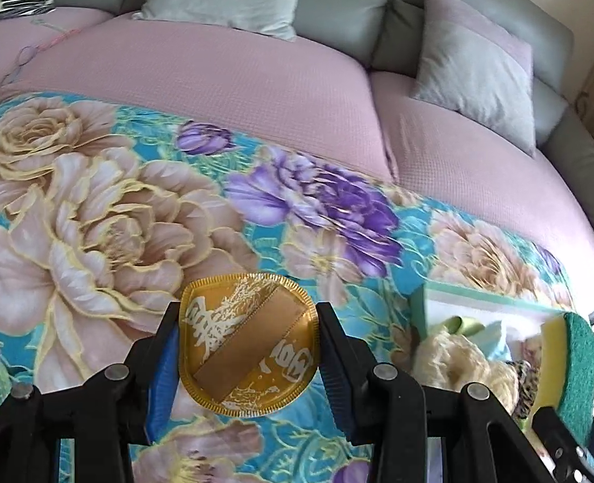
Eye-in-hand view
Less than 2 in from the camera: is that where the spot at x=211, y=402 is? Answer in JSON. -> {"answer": false}
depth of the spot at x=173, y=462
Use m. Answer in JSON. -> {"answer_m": 0.174}
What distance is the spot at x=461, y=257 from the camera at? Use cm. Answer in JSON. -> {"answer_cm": 37.6}
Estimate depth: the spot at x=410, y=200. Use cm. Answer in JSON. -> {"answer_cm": 41.7}
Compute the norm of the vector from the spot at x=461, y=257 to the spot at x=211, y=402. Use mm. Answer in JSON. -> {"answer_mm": 370}
